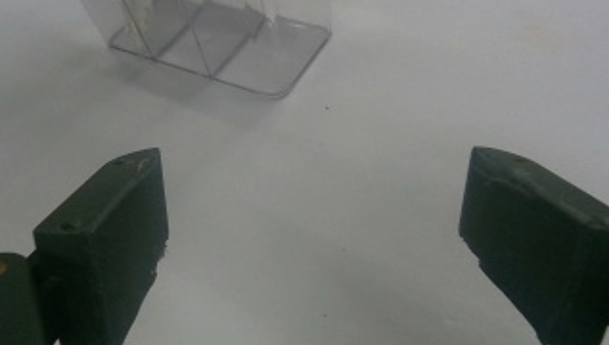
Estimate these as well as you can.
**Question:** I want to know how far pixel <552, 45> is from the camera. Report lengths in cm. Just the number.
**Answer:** 20.7

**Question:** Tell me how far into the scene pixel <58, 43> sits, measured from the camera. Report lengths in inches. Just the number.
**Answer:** 10.0

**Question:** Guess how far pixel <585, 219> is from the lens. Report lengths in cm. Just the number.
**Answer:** 6.9

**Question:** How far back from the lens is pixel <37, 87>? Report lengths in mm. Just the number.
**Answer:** 231

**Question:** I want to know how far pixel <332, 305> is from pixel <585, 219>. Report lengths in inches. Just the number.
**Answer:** 3.6

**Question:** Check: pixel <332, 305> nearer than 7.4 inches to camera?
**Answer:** yes

